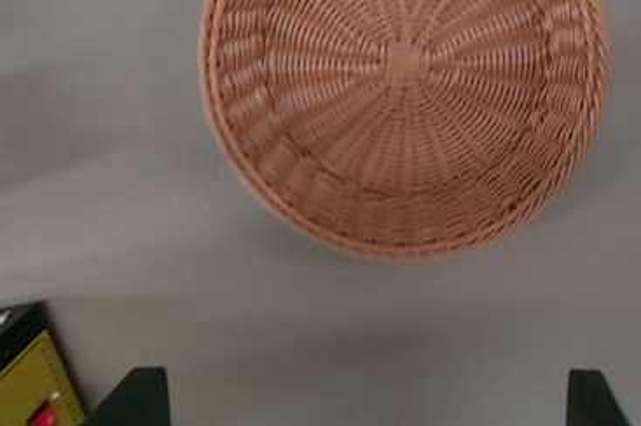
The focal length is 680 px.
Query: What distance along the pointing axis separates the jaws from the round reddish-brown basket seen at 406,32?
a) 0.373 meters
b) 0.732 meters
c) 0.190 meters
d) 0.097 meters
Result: a
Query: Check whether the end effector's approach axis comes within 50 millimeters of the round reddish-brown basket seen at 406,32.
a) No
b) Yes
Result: a
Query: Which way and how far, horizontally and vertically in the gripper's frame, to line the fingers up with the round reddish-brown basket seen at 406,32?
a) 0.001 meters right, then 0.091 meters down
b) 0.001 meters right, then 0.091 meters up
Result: b
